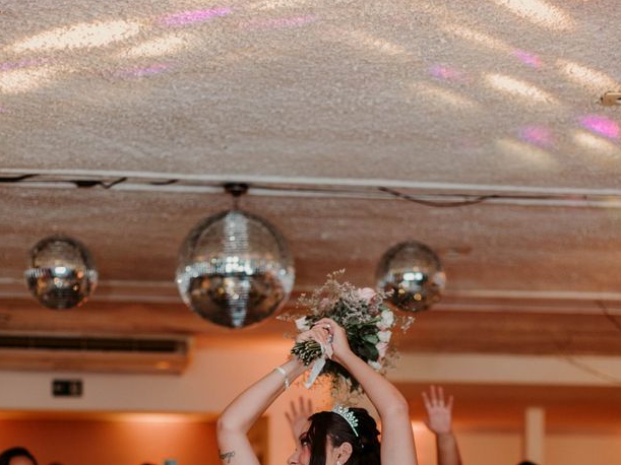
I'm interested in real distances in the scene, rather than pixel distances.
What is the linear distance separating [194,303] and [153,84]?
0.94 m

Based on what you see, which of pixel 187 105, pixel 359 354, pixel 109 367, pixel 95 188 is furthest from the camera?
pixel 109 367

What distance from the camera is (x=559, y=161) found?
3.79 metres

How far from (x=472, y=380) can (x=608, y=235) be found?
2919 millimetres

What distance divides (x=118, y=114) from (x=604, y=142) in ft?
4.68

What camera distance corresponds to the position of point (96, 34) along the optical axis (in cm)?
276

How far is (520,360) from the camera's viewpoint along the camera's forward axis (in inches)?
296

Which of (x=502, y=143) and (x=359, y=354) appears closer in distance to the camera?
(x=359, y=354)

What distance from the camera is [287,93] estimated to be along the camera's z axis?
318 cm

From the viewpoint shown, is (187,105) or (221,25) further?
(187,105)

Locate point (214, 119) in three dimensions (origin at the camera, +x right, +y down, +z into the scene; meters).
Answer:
(-0.27, -0.32, 3.40)

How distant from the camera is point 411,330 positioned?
6880mm

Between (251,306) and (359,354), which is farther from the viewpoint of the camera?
(251,306)

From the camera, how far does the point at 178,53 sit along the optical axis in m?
2.89

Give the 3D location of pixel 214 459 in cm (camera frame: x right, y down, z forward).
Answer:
(-75, 178, 935)

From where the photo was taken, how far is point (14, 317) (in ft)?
22.5

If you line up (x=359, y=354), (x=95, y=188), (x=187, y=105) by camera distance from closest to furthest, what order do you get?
(x=359, y=354) < (x=187, y=105) < (x=95, y=188)

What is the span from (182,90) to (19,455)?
178 centimetres

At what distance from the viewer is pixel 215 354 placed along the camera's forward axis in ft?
26.2

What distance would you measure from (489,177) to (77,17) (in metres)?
1.78

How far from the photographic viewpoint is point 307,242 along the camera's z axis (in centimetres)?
498

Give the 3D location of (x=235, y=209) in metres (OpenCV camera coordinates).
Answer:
(-0.26, -0.08, 4.06)

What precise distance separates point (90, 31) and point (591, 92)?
1.30 metres
